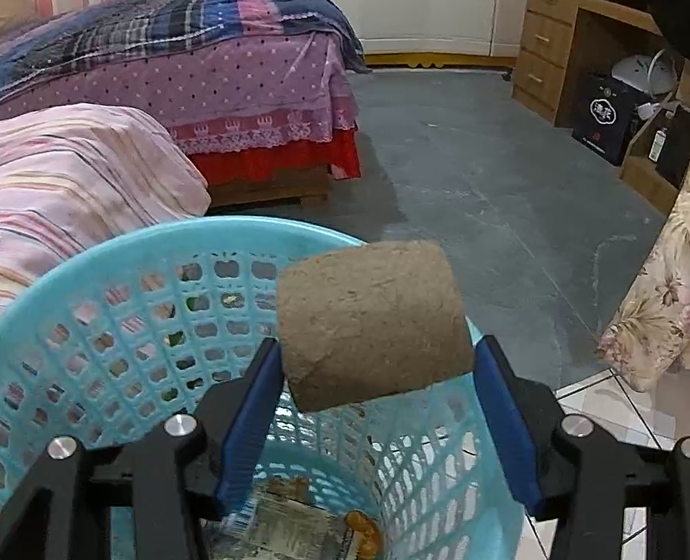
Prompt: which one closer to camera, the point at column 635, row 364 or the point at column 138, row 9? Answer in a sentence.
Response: Of the point at column 635, row 364 and the point at column 138, row 9, the one in front from the camera's view is the point at column 635, row 364.

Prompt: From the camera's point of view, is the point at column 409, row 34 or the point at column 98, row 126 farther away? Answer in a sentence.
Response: Comparing the point at column 409, row 34 and the point at column 98, row 126, the more distant object is the point at column 409, row 34.

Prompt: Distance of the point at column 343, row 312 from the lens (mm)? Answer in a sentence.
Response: The distance from the camera to the point at column 343, row 312 is 125mm.

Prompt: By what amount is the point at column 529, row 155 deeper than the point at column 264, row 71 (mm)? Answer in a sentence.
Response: From the viewpoint, the point at column 529, row 155 is farther than the point at column 264, row 71 by approximately 595mm.

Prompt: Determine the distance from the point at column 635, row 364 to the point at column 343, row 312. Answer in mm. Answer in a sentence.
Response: The estimated distance from the point at column 343, row 312 to the point at column 635, row 364 is 705mm.

